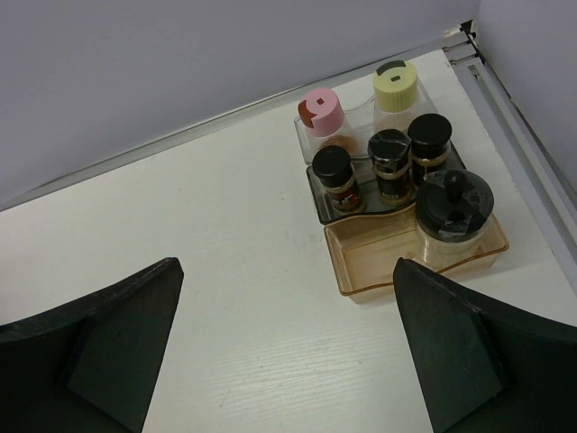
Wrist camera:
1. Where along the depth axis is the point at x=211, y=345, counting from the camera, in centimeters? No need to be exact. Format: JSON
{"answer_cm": 44}
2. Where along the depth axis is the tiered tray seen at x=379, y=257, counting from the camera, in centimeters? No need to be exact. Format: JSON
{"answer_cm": 41}
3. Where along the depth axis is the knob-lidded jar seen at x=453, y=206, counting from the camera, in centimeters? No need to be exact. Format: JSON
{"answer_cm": 29}
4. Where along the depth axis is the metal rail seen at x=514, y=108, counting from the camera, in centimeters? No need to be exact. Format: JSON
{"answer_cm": 46}
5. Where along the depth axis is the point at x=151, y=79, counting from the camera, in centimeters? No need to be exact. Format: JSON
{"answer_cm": 54}
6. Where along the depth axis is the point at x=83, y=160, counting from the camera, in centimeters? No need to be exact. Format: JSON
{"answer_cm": 67}
